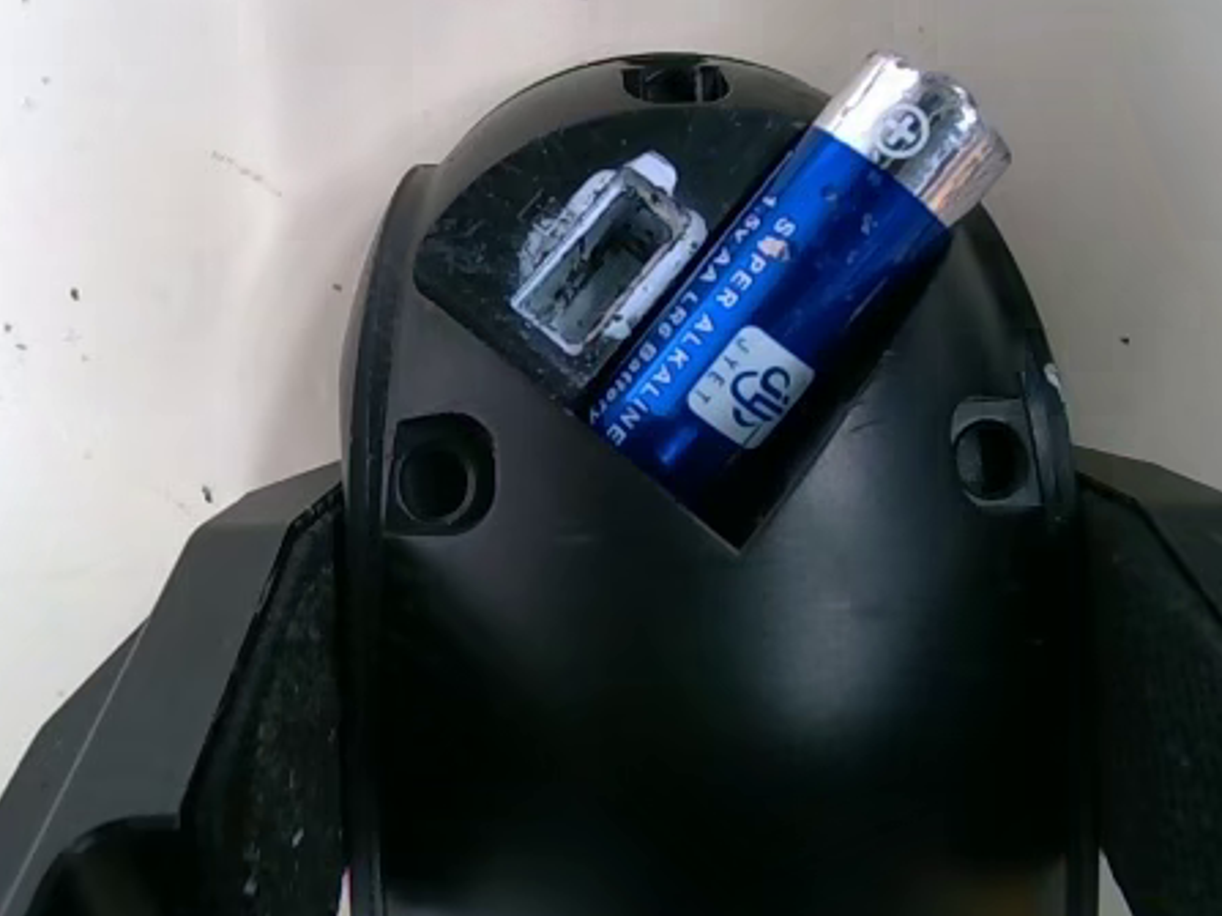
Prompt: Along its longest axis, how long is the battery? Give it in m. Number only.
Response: 0.036

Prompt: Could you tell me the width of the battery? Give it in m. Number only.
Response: 0.012

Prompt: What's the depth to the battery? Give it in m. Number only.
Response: 0.078

